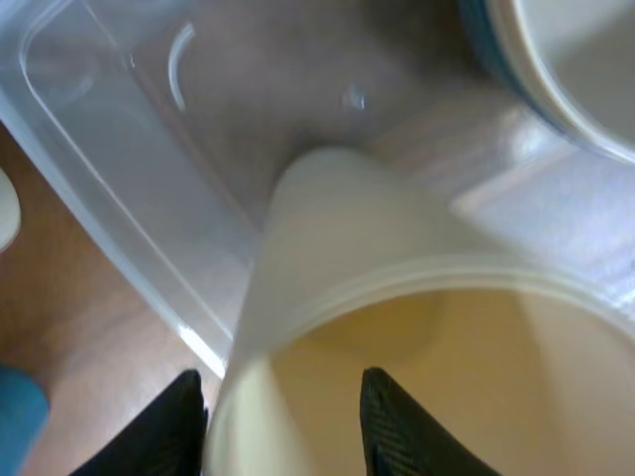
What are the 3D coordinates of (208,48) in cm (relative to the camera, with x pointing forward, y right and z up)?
(20.7, -5.4, 9.3)

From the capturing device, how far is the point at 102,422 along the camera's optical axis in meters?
0.30

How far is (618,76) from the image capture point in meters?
0.19

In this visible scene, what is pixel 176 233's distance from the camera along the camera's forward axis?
245 mm

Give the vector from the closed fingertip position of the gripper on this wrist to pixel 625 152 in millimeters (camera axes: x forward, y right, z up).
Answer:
(49, 106, 61)

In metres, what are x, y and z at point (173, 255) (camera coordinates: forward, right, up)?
(0.251, -0.086, -0.011)

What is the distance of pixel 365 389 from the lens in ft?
0.30

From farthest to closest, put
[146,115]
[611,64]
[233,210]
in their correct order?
[233,210], [146,115], [611,64]

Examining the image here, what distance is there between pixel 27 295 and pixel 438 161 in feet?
0.85

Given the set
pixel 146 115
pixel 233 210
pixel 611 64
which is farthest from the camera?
pixel 233 210

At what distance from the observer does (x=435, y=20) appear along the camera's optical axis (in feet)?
0.69

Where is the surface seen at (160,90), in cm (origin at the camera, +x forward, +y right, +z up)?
(21.4, -8.0, 7.5)

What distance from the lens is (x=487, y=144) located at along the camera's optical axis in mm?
234

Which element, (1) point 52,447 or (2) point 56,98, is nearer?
(2) point 56,98

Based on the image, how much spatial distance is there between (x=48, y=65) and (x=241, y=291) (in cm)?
16.0

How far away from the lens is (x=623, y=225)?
0.844 feet

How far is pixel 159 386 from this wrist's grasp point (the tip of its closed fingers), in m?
0.23

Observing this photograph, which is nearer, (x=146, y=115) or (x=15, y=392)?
(x=146, y=115)

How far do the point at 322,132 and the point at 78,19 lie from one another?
0.13 m

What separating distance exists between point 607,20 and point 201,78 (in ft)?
0.60

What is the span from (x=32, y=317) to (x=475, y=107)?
0.959ft

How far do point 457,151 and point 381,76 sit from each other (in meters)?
0.06

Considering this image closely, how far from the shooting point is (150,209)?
23.9 cm

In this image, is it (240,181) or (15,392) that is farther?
(15,392)

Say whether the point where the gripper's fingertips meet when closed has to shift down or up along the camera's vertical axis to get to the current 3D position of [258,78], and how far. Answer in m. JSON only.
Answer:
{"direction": "up", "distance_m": 0.114}

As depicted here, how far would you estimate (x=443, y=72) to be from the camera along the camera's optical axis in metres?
0.22

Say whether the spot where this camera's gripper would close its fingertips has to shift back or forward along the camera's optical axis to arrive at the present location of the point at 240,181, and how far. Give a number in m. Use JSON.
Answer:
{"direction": "forward", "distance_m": 0.140}
